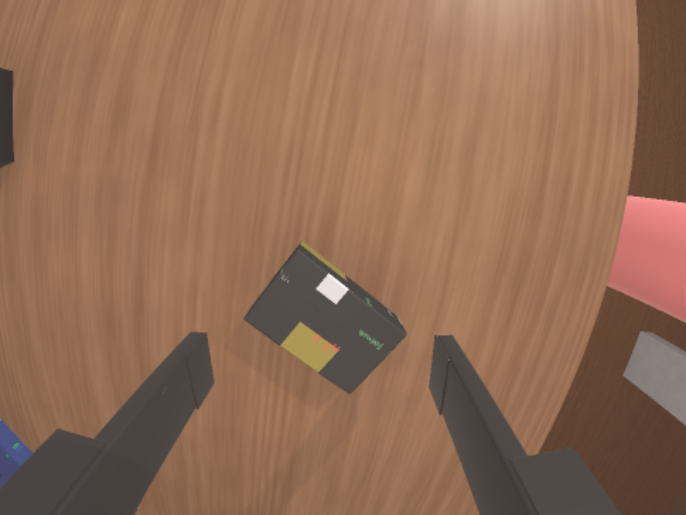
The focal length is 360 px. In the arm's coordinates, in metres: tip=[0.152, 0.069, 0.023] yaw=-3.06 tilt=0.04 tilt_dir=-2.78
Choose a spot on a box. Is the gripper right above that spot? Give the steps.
Box: at (326, 320)
Where the gripper would land: (320, 340)
Gap right in the picture ~ 0.003 m
Gap up in the picture ~ 0.010 m
Picture right, in the arm's axes = (cos(yaw), sin(yaw)) = (cos(-3.06), sin(-3.06)) = (-0.997, -0.082)
Picture up, in the arm's axes = (-sin(yaw), cos(yaw)) = (0.082, -0.997)
Move = gap right * picture right + gap up * picture up = 0.003 * (-0.997, -0.082) + 0.010 * (0.082, -0.997) = (-0.002, -0.010) m
Target = tip + move = (0.152, 0.069) + (-0.002, -0.010) = (0.150, 0.059) m
Distance to move = sqrt((-0.002)**2 + (-0.010)**2) = 0.010 m
Lined up (within 0.02 m)? 0.010 < 0.02, so yes
